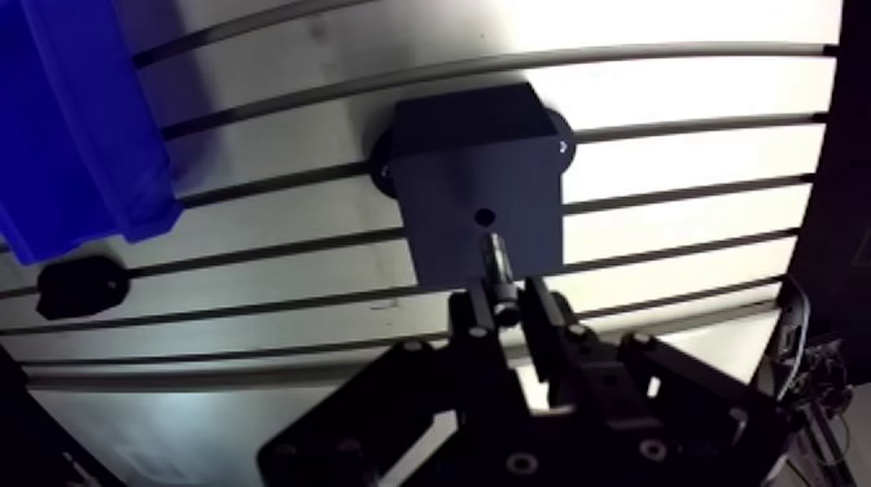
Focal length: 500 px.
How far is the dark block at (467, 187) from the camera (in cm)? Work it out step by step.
Physical span ~ 7.6 cm
Edges: (395, 199), (564, 173)
Span in pixels = sqrt((564 - 395)**2 + (199 - 173)**2) = 171 px
Depth = focal length * physical span / span in pixels = 500 * 7.6 / 171 = 22.2 cm
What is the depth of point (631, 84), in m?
0.25
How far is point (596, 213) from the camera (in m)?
0.31
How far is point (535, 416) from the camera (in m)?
0.10
